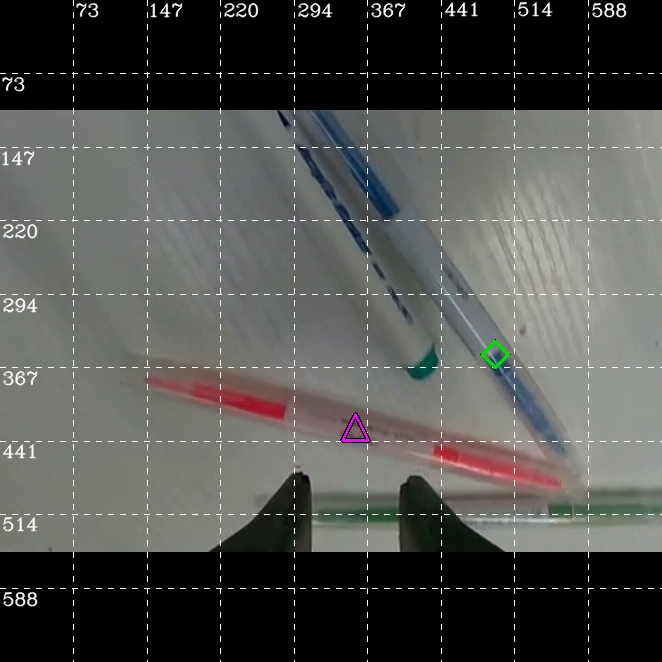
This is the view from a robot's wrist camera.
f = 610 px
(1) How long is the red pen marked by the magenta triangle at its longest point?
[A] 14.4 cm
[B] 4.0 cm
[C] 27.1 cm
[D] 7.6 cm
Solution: [A] 14.4 cm
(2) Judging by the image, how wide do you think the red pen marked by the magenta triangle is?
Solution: 1.2 cm
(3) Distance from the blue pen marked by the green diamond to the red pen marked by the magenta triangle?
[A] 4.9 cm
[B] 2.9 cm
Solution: [A] 4.9 cm
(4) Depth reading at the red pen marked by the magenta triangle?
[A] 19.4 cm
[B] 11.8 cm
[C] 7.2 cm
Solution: [A] 19.4 cm
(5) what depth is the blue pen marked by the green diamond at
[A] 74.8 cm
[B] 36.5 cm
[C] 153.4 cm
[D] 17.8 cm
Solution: [D] 17.8 cm
